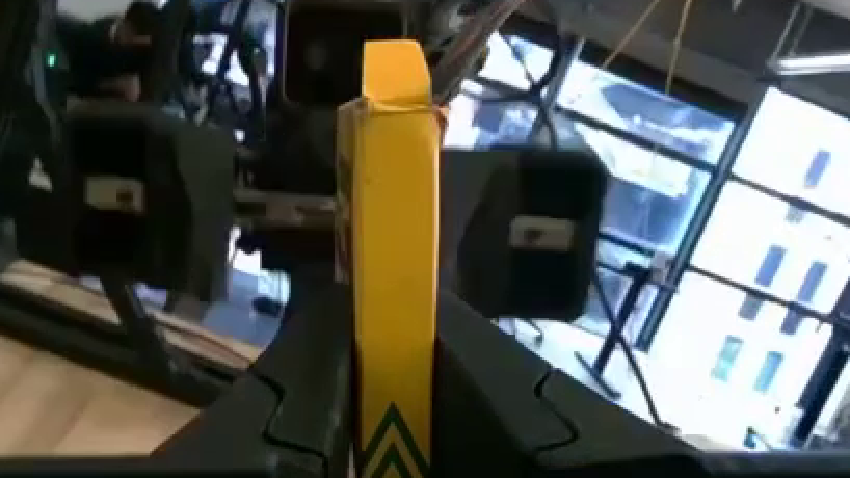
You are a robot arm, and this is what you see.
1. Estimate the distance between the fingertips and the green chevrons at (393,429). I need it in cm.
2.7 centimeters.
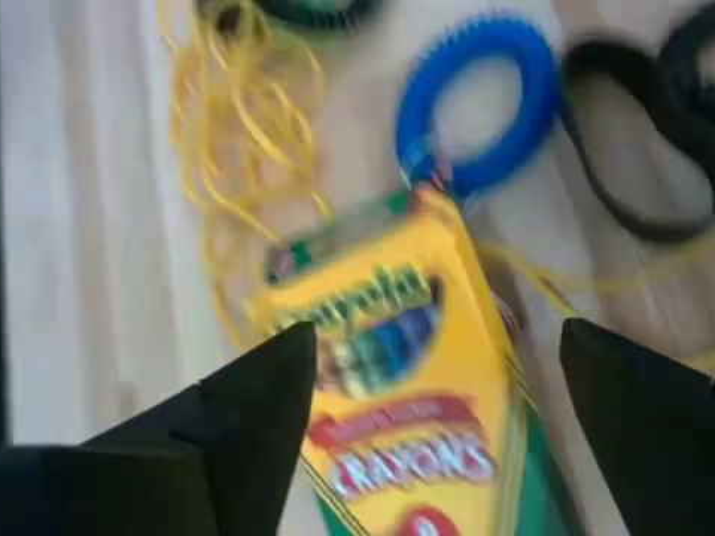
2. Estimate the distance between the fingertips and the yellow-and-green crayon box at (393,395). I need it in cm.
4.4 centimeters.
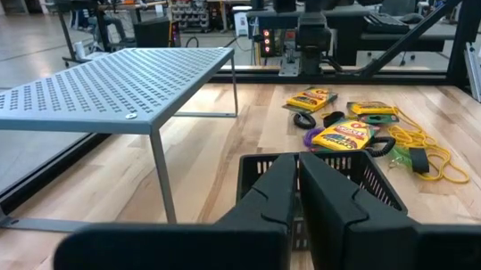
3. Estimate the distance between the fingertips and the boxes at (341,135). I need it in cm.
35.8 centimeters.
